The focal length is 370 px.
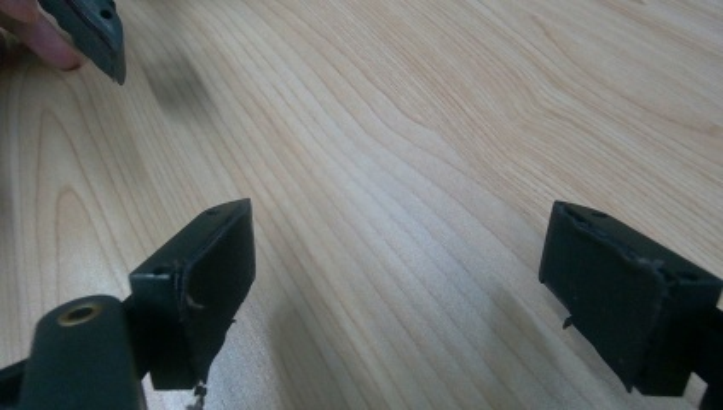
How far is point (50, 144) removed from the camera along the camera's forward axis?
14.9 centimetres

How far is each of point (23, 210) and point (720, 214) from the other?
24.4 centimetres

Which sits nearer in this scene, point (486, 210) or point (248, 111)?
point (486, 210)

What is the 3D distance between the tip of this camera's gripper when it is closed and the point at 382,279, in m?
0.017

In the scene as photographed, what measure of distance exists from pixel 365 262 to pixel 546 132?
0.300 ft

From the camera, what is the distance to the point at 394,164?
140mm

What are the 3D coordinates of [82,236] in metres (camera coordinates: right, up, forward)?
(-0.095, -0.011, 0.126)

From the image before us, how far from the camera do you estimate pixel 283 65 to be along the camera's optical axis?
0.174 meters

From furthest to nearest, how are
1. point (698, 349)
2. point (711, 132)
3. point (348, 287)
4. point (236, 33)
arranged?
point (236, 33) > point (711, 132) > point (348, 287) > point (698, 349)

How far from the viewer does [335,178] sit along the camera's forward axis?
13.7 centimetres

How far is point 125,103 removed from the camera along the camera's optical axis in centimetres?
16.1

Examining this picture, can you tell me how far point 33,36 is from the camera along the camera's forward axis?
160 millimetres

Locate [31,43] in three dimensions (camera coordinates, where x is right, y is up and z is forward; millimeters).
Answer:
(-145, 71, 163)

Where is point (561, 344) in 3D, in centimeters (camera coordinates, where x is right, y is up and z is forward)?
(5.7, -3.9, 10.4)

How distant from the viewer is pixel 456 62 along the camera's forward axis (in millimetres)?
172

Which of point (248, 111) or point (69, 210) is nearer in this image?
point (69, 210)

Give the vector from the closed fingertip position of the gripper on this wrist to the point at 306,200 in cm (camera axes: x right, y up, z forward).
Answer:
(-2.8, 0.8, 2.0)

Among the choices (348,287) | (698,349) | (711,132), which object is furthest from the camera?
(711,132)

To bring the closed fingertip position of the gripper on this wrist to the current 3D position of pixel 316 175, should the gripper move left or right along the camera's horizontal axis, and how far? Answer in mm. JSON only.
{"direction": "left", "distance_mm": 25}

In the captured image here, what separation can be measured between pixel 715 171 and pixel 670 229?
3.6cm

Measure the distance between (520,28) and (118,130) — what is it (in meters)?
0.194

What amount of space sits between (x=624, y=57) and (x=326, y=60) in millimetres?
140

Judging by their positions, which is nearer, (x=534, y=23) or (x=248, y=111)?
(x=248, y=111)

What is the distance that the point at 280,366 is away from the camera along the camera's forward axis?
102 millimetres

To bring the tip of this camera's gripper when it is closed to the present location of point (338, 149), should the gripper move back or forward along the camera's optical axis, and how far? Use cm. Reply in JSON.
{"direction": "forward", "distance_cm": 3.3}

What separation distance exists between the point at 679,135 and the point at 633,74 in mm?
38

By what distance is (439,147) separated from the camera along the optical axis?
0.473ft
